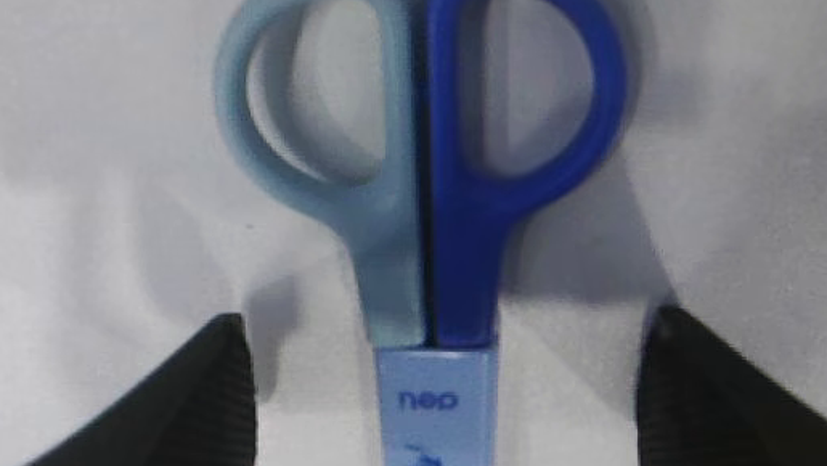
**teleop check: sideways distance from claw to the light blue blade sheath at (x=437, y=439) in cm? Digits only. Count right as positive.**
-0.1

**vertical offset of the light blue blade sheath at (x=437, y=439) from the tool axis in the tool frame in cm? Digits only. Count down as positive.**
1.3

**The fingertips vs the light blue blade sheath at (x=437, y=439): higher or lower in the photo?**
higher

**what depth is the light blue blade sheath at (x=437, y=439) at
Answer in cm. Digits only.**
11.9

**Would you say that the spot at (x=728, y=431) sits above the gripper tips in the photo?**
no

